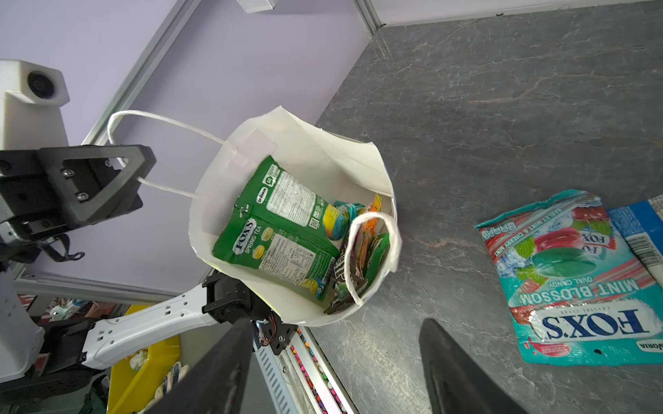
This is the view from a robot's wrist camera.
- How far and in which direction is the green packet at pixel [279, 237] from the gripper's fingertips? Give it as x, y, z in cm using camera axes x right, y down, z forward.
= (-6.9, -0.7, 20.3)
